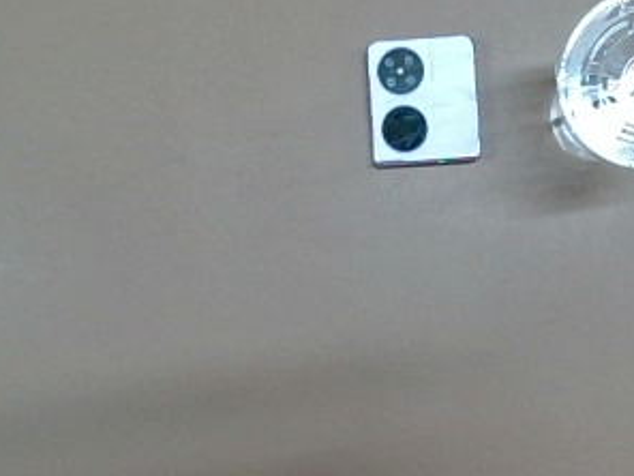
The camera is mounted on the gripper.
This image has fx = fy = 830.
Tell me the distance between the camera and point 472,123. I need it in cm. A rough figure will do. Just the number. 58
Tell me the distance between the camera and point 69,333. I need it in cm. A rough figure will do. Just the number. 63
Tell me the distance between the camera and point 566,440. I need it in cm. A rough figure will do. Just the number. 58
Tell me the distance between the camera and point 611,54. I need it in cm. A rough figure will do. Just the number. 44
Tell me the distance between the camera and point 16,176. I need it in cm. A rough figure will do. Just the number. 63
Tell me the distance between the camera and point 54,174. I need it in cm. A rough figure will do. Just the number. 63
From this vantage point, how far off is point 230,247 in cm? A rough figure will do. Just the number. 61
How far apart are point 16,176 and point 230,247 in real space, point to point in cm? A rough figure will do. Just the number. 16
